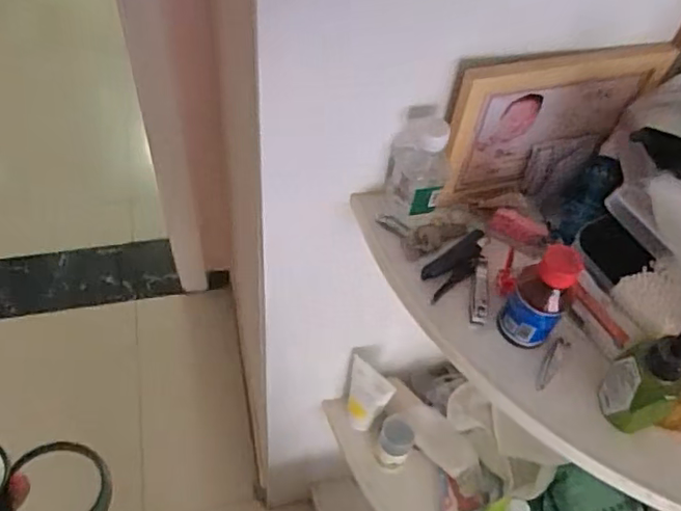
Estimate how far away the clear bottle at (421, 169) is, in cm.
54.7
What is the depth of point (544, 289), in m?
0.454
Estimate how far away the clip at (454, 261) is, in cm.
54.8
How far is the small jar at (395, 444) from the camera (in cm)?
87.2
